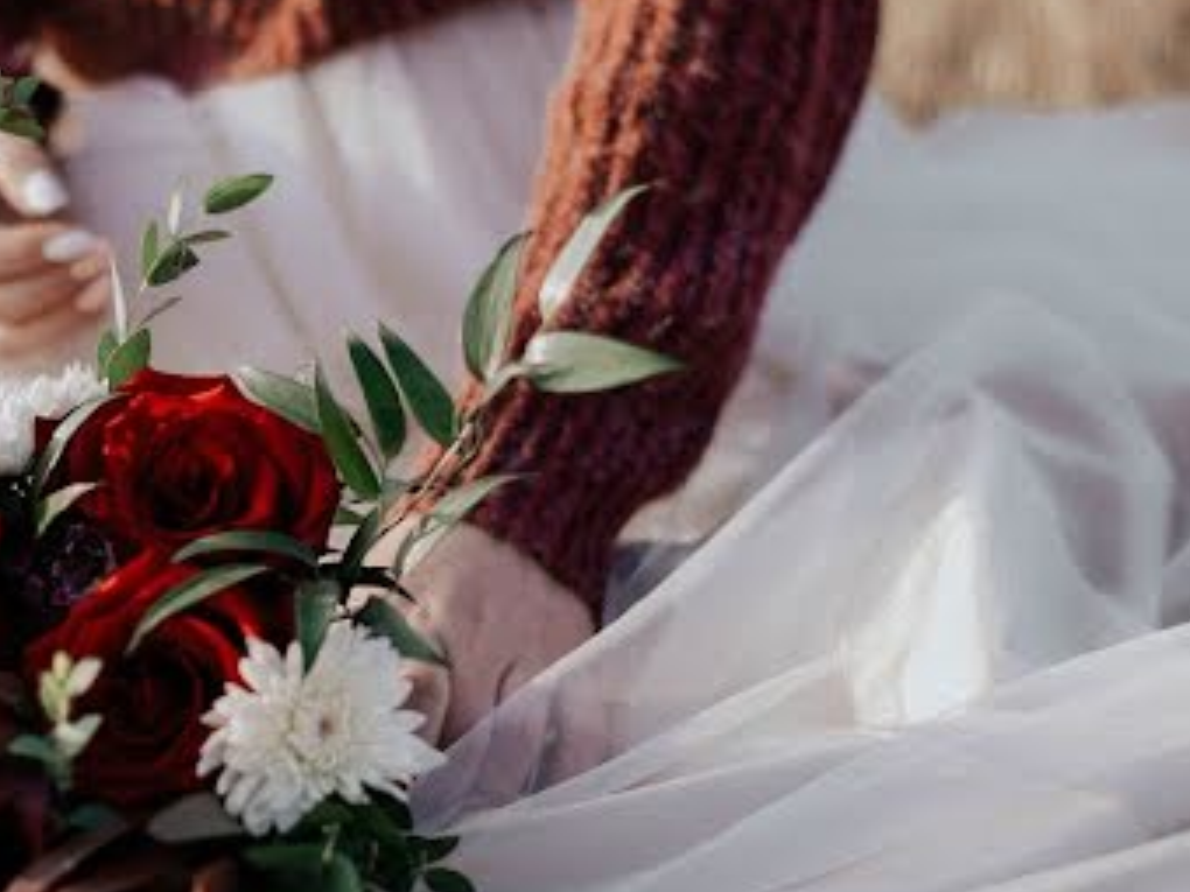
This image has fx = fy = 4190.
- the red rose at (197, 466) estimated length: 7 cm
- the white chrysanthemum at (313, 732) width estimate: 6 cm
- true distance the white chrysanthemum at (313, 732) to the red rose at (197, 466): 8 cm
